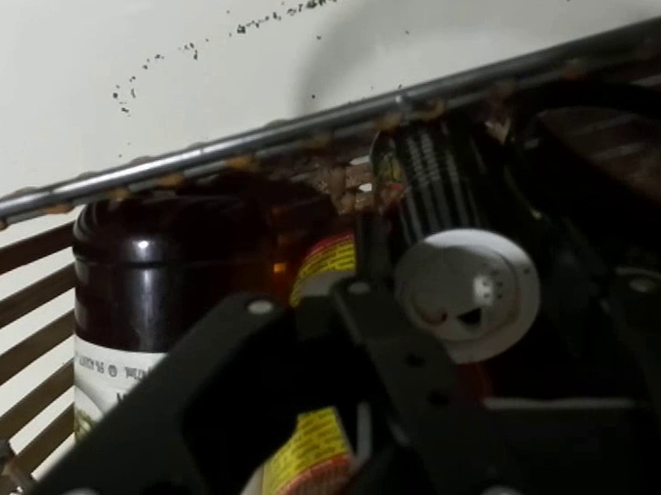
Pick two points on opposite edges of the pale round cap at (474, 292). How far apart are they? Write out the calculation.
True size ≈ 3.5 cm
Opposite edges: (422, 240), (521, 339)
Size in pixels = √((521 - 422)² + (339 - 240)²) = 140 px
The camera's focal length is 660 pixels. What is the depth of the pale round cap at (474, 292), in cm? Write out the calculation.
Distance = focal length × true size / size in pixels = 660 × 3.5 / 140 = 16.5 cm
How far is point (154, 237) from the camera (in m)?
0.202
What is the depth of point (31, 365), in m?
0.228
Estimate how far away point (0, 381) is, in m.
0.213
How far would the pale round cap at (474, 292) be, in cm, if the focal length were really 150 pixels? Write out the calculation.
Distance = focal length × true size / size in pixels = 150 × 3.5 / 140 = 3.8 cm
